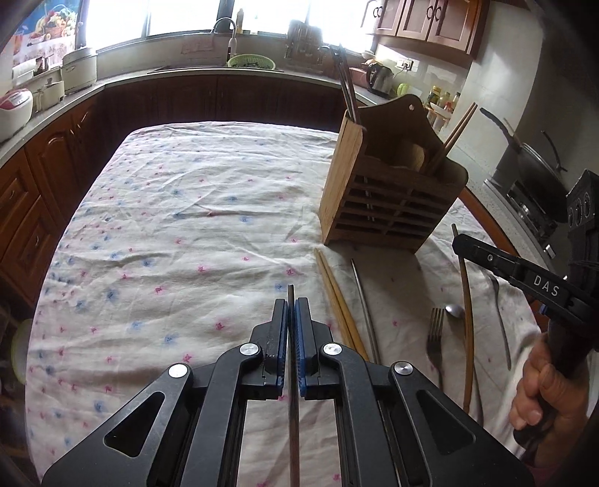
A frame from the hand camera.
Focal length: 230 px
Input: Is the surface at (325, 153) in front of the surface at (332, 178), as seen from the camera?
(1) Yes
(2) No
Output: 2
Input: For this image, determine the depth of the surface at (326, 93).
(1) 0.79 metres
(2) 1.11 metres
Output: 2
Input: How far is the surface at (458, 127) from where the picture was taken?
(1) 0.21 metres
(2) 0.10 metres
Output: 1
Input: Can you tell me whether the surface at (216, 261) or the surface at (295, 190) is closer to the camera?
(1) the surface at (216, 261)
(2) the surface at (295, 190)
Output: 1
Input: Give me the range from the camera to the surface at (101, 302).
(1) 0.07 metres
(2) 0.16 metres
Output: 2
